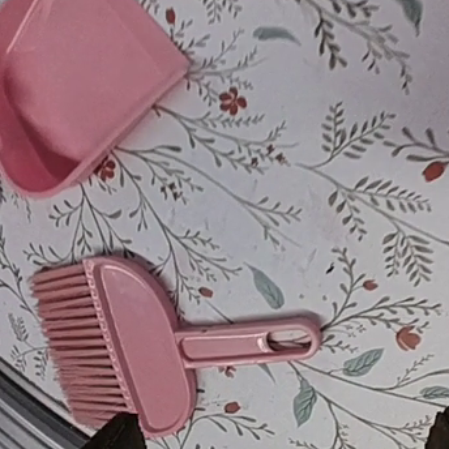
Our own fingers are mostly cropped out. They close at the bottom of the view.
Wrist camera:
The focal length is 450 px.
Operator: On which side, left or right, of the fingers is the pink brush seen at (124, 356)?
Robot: Left
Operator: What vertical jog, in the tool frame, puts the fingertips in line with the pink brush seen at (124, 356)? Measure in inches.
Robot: Down 4.0 inches
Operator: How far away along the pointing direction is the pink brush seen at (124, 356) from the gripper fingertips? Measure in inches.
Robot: About 5.0 inches
